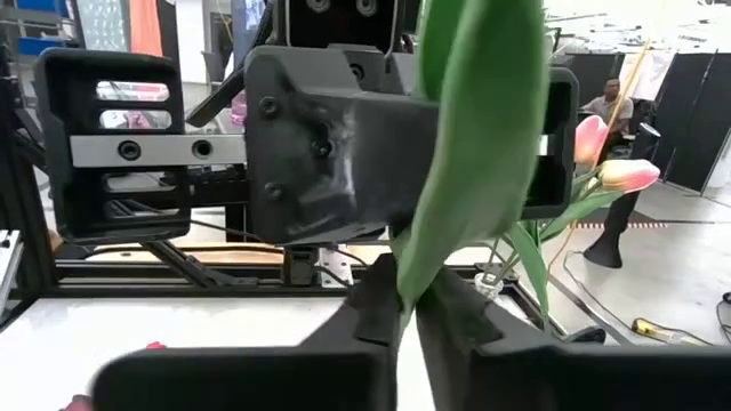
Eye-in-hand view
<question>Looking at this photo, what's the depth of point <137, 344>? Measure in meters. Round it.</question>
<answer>The camera is 0.46 meters from point <137, 344>.</answer>
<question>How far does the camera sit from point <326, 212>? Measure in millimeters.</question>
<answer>Close to 108 millimeters.</answer>
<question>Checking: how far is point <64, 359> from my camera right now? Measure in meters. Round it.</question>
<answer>0.43 meters, roughly.</answer>
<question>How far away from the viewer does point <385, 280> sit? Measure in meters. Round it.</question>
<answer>Close to 0.09 meters.</answer>
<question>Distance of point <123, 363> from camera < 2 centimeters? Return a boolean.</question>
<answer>false</answer>
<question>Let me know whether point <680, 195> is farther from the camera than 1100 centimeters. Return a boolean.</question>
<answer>false</answer>
